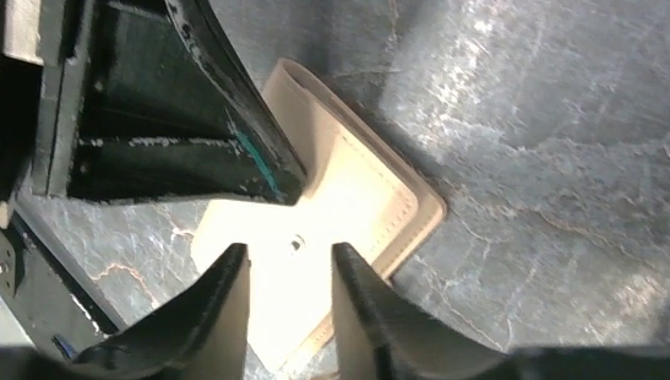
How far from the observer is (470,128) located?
166 millimetres

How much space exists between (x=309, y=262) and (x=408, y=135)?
0.203ft

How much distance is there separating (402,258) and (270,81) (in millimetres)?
80

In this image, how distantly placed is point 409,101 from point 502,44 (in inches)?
1.34

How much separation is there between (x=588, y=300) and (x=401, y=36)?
9.8 centimetres

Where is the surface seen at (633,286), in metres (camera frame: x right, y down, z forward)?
(0.082, 0.027, 0.152)

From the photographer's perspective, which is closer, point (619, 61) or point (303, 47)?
point (619, 61)

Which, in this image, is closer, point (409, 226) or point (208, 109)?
point (208, 109)

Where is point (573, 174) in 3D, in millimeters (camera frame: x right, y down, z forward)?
(66, -4, 152)

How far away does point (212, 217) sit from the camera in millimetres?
236

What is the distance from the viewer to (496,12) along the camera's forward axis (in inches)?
5.99

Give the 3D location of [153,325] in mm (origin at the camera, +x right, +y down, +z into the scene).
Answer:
(-30, 22, 84)

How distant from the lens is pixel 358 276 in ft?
0.370

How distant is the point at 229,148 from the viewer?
165mm

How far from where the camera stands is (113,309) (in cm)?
35.4

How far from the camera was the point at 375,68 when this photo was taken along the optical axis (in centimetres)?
18.0

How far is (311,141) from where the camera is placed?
0.189 metres

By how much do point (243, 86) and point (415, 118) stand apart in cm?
5.8

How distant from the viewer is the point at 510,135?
0.160m

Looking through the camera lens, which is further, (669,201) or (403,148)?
(403,148)

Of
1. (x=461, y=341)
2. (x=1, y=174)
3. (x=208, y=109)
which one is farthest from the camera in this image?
(x=208, y=109)

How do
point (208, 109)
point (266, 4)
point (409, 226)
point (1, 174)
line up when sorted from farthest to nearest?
point (266, 4)
point (409, 226)
point (208, 109)
point (1, 174)

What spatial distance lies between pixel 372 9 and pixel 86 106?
0.095m
